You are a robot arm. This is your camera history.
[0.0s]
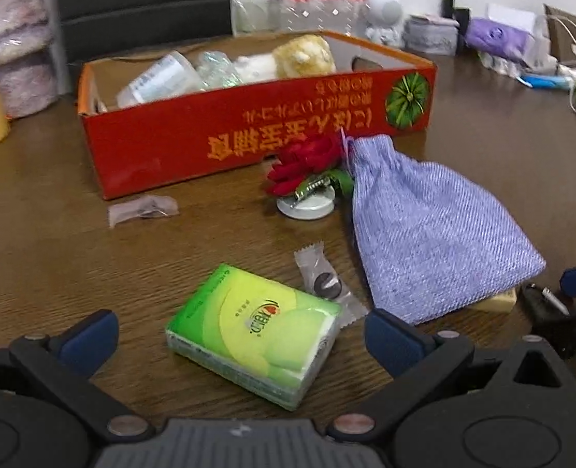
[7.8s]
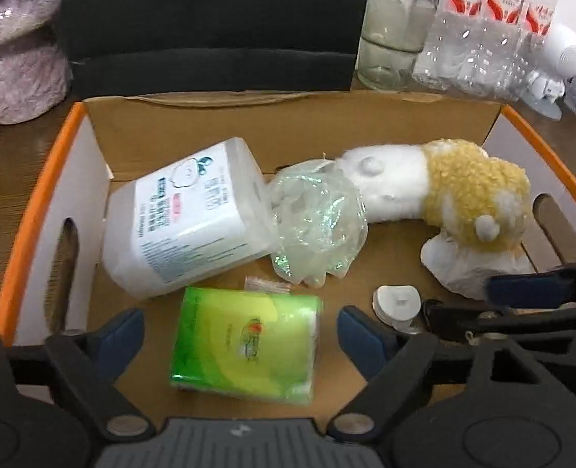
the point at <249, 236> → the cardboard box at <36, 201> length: 10.3 cm
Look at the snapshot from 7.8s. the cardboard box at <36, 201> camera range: 15.3 cm
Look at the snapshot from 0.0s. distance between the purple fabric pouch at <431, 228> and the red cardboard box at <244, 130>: 16.2 cm
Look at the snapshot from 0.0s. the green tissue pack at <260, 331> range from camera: 16.1 cm
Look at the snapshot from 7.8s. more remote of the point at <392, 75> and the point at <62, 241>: the point at <392, 75>
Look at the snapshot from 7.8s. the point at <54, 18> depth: 26.7 cm
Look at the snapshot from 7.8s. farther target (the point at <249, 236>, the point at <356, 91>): the point at <356, 91>
